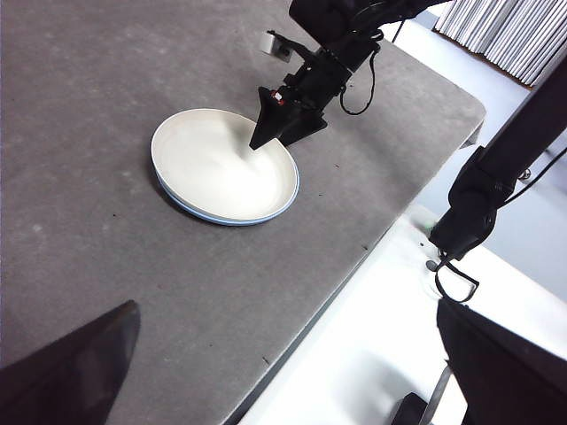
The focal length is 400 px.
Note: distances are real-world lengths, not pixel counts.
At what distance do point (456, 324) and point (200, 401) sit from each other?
1.114 ft

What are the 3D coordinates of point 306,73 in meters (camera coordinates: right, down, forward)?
(0.021, -0.177, 0.513)

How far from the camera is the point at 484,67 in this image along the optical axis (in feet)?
10.15

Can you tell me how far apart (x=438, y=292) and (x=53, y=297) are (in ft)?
1.51

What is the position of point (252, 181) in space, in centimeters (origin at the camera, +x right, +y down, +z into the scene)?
(-5.3, -4.6, 57.6)

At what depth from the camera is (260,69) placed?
78.2 centimetres

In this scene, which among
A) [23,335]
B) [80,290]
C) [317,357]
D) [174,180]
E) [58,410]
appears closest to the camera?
[58,410]

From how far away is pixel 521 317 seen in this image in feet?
1.85

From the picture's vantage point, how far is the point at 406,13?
1.513ft

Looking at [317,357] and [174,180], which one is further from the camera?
[174,180]

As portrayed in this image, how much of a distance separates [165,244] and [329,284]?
0.21 metres

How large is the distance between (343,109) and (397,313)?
1.381ft

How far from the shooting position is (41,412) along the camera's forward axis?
8.1cm

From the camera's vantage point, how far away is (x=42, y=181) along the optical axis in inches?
19.05

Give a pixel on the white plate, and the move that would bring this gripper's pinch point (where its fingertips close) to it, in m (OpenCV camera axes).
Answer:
(213, 163), offset (-0.110, -0.101, 0.451)

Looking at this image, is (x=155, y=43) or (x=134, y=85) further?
(x=155, y=43)

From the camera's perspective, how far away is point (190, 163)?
0.56 meters

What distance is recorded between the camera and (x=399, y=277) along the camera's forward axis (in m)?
0.55
